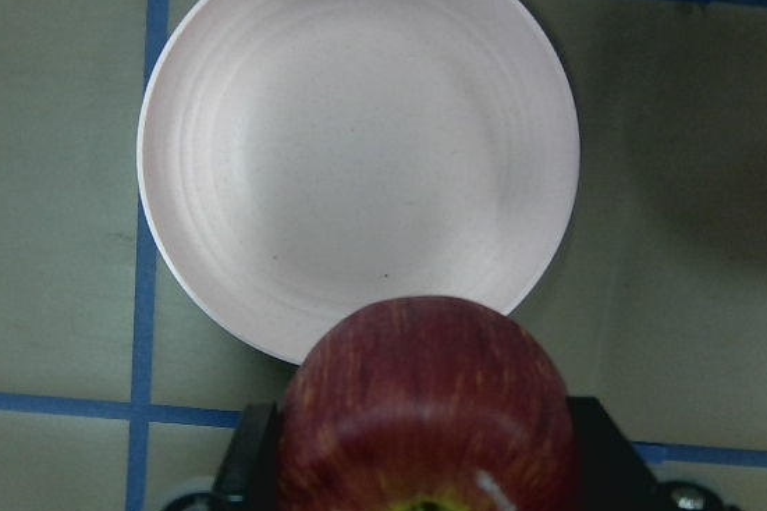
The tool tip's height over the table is 17.1 centimetres.
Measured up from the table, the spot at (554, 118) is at 2.2 centimetres.
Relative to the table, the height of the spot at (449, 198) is 0.0 centimetres.
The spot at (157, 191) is 2.1 centimetres above the table.
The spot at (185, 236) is 1.6 centimetres above the table.
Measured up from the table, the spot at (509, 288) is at 2.5 centimetres.
